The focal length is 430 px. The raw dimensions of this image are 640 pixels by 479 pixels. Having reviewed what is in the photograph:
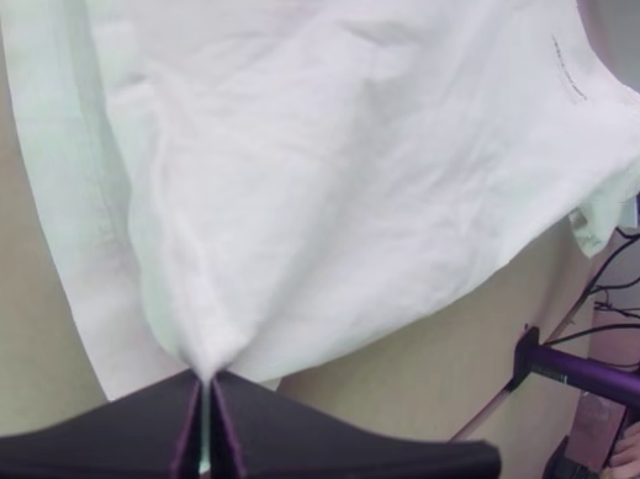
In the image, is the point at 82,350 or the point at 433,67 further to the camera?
the point at 433,67

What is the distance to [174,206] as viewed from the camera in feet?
0.516

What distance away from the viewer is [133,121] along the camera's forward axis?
0.505 ft

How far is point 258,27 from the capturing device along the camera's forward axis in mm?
185

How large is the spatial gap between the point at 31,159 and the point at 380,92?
174mm

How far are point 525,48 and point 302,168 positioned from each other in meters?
0.279

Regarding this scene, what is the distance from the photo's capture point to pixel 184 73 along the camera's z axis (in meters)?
0.167

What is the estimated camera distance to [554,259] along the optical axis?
411 millimetres

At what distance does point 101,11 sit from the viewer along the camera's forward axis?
0.147m

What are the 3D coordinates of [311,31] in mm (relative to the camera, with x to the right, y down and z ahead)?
(1, -106, 200)

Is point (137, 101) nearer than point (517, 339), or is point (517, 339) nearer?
point (137, 101)

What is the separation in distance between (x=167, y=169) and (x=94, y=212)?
3.5cm

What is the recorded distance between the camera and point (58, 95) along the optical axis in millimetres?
141

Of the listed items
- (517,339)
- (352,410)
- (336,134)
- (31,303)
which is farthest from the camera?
(517,339)

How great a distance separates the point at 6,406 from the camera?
13.4 cm

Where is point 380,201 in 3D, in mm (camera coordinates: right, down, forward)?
(32, -20, 218)

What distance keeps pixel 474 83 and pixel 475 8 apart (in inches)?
3.01

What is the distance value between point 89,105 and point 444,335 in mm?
266

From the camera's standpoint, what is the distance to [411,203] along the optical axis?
229 millimetres

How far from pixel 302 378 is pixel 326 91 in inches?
5.89

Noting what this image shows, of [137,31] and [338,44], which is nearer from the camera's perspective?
[137,31]

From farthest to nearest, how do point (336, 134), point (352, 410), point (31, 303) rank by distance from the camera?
point (352, 410), point (336, 134), point (31, 303)

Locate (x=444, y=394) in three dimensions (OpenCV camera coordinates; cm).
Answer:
(10.3, 11.6, 30.8)
